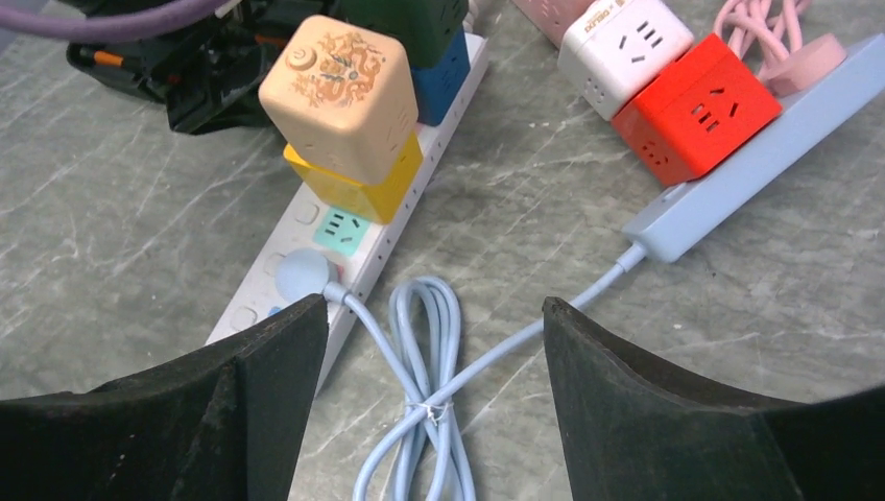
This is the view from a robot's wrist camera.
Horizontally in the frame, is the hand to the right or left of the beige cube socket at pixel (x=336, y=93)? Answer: right
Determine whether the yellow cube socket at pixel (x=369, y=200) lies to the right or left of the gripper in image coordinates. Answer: left
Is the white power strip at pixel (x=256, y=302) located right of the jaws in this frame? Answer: no
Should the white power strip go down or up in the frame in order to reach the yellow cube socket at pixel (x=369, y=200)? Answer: up
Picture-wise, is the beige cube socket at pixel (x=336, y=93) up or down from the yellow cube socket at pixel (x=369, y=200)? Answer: up
